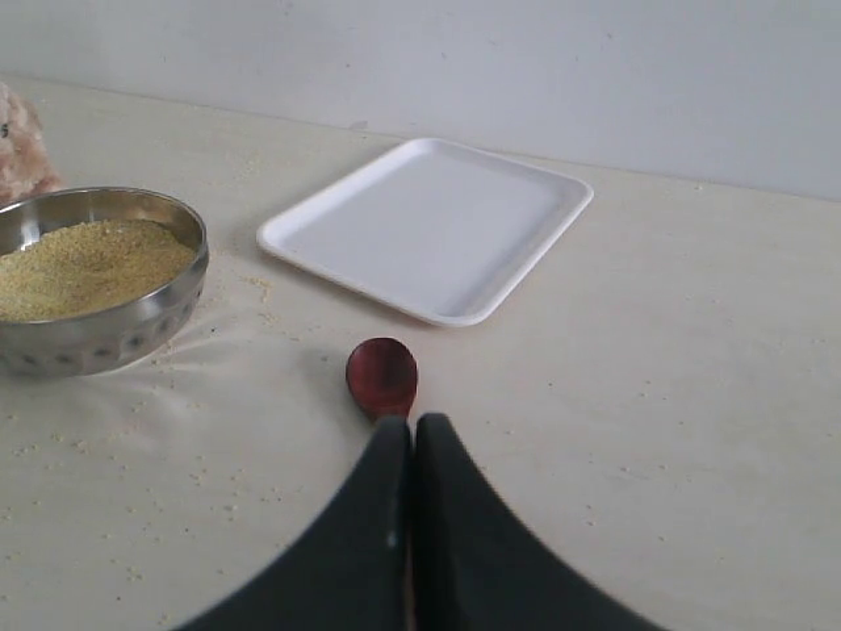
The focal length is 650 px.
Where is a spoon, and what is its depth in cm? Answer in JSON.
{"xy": [381, 371], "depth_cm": 37.6}
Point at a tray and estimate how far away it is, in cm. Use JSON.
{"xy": [436, 229], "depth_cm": 53.5}
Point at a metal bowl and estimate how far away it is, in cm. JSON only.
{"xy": [103, 341], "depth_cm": 32.9}
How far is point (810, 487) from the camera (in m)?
0.34
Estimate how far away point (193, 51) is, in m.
0.70
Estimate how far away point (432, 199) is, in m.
0.58
